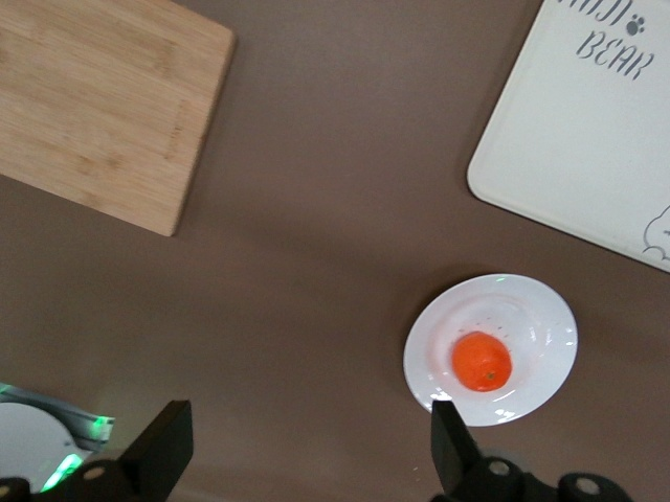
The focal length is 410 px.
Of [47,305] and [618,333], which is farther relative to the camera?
[618,333]

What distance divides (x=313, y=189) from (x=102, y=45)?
0.855 feet

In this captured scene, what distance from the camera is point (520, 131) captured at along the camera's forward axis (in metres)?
0.46

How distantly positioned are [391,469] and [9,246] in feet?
1.96

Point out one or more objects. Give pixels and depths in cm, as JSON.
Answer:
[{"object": "plate", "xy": [529, 318], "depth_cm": 53.4}, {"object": "orange", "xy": [481, 362], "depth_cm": 50.8}]

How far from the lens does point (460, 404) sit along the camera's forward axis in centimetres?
57.1

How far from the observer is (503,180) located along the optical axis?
47.5 cm

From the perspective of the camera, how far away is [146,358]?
53.9 cm

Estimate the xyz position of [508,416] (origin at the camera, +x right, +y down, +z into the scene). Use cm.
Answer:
(23.9, 22.7, 56.7)

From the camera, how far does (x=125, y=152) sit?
44.4cm

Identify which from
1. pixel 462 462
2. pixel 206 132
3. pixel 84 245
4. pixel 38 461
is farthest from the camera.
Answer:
pixel 38 461

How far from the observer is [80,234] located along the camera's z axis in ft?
1.58

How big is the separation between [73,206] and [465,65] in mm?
473

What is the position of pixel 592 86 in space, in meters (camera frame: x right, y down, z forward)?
(0.282, -0.188, 0.447)

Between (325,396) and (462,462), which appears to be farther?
(325,396)

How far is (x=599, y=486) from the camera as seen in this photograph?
93 mm

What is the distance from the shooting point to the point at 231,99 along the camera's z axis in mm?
440

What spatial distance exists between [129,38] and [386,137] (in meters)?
0.29
